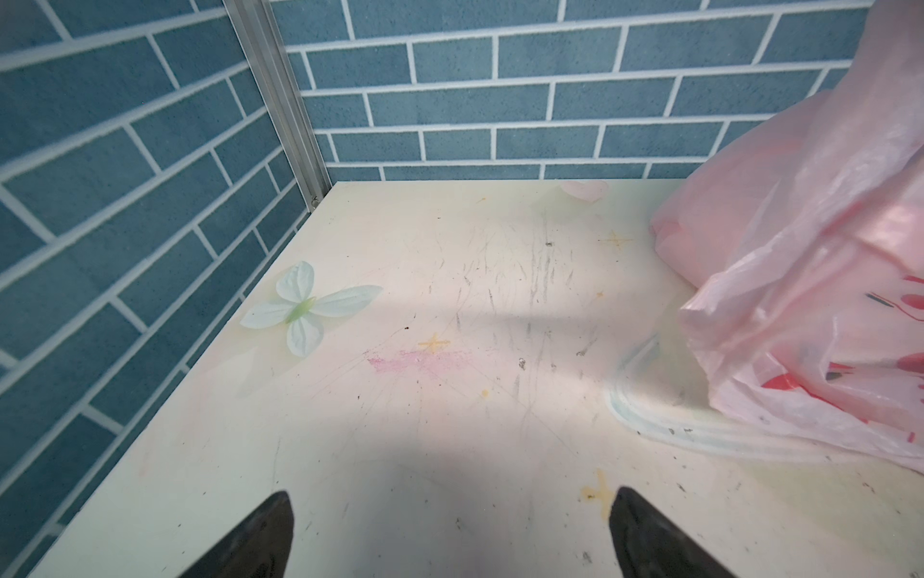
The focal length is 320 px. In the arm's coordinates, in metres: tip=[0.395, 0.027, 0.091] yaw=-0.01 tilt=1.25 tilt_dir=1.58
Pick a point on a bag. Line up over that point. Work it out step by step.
Bag: pixel (823, 314)
Where the gripper would land: (458, 566)
Offset right in the image ≈ 0.165 m
Offset up in the image ≈ 0.069 m
Image right, in the arm's axes = (cos(yaw), sin(yaw)) = (cos(-0.01), sin(-0.01)) = (1.000, -0.010)
Image up, in the arm's axes = (-sin(yaw), cos(yaw)) = (0.010, 1.000)
Move = offset right · image right + offset up · image up = 0.165 · (1.000, -0.010) + 0.069 · (0.010, 1.000) = (0.166, 0.067) m
New position = tip + move = (0.395, 0.027) + (0.166, 0.067) = (0.561, 0.094) m
Length of the move = √(0.166² + 0.067²) = 0.179 m
Lined up already (within 0.02 m)? 0.179 ≥ 0.02, so no
